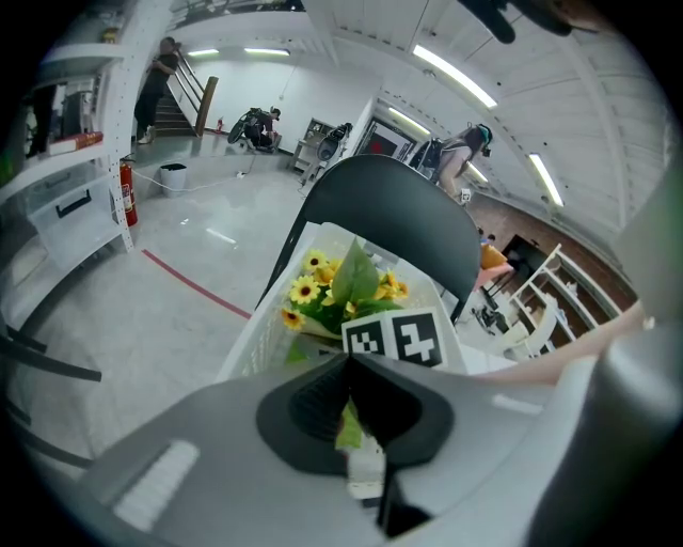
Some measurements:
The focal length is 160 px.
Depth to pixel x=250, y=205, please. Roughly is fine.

Roughly 143 cm from the viewpoint.

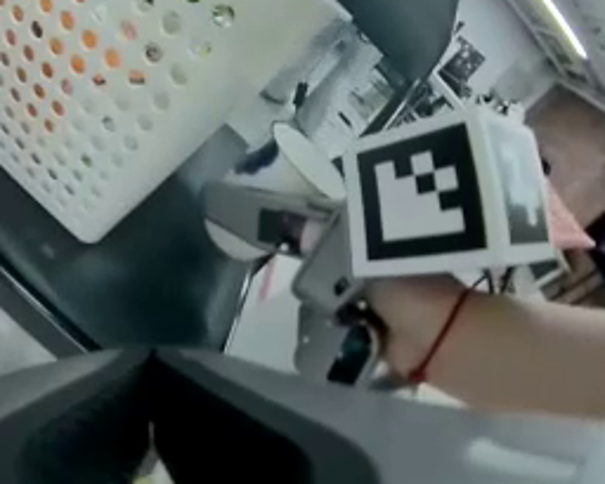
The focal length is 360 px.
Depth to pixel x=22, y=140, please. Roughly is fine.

Roughly 16 cm from the viewpoint.

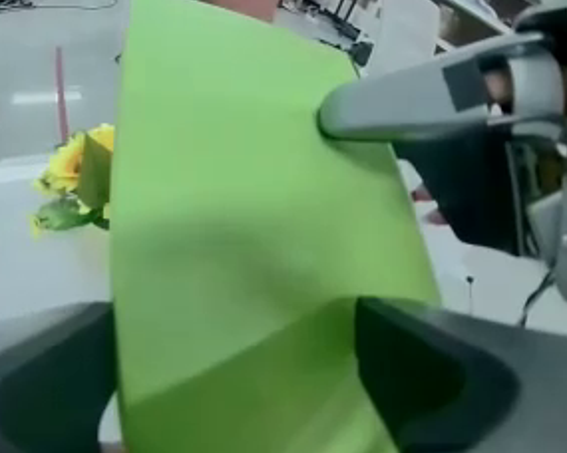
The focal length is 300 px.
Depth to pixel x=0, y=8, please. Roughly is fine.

Roughly 109 cm from the viewpoint.

